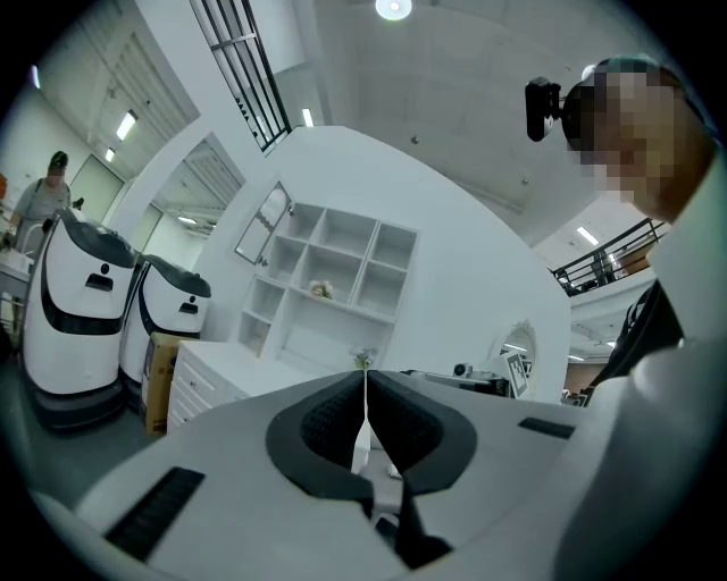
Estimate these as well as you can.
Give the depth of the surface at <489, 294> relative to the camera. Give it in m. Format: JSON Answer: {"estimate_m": 1.2}
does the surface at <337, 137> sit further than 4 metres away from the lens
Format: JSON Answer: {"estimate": false}
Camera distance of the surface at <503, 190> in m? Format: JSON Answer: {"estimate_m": 3.5}
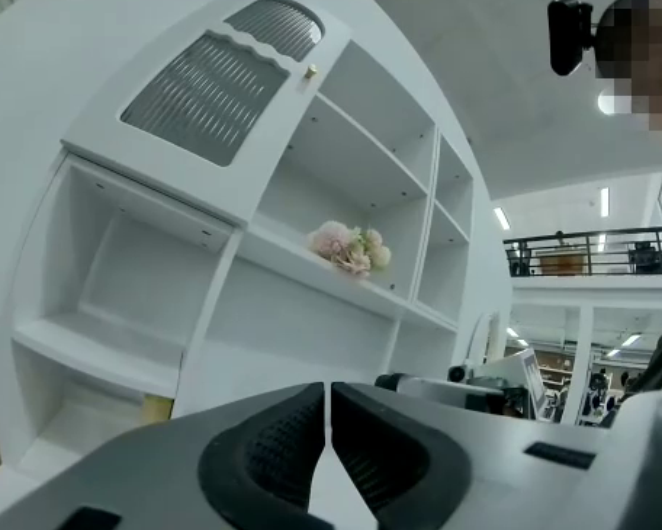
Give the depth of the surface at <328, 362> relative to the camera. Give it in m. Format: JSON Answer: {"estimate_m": 0.7}
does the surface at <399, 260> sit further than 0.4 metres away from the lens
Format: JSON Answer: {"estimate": true}
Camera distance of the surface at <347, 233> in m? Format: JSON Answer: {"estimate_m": 0.4}
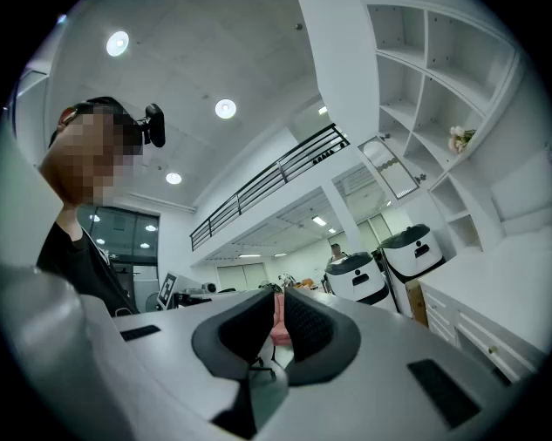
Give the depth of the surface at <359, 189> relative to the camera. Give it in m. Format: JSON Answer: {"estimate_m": 3.2}
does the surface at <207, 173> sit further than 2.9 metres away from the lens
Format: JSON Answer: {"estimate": true}
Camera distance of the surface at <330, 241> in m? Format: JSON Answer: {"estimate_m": 6.0}
